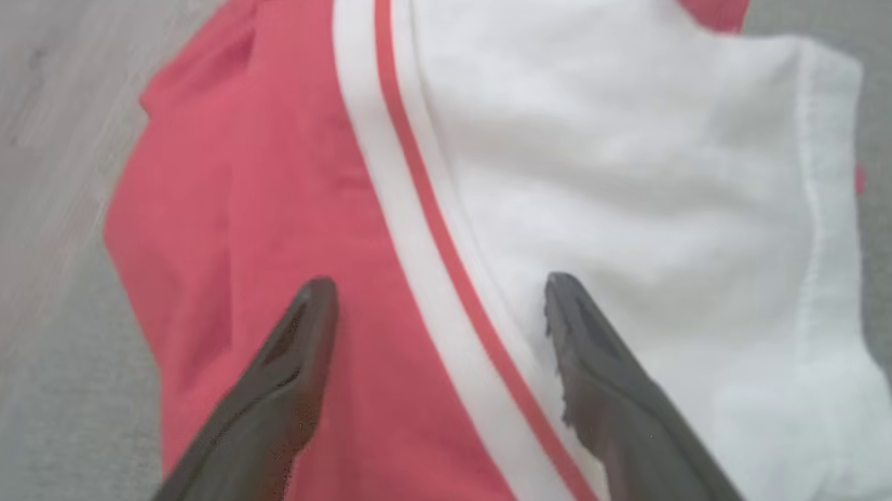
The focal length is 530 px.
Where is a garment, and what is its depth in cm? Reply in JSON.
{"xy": [382, 148], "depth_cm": 10.9}
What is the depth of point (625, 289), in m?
0.109
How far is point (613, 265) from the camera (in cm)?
10.9
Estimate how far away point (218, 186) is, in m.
0.120
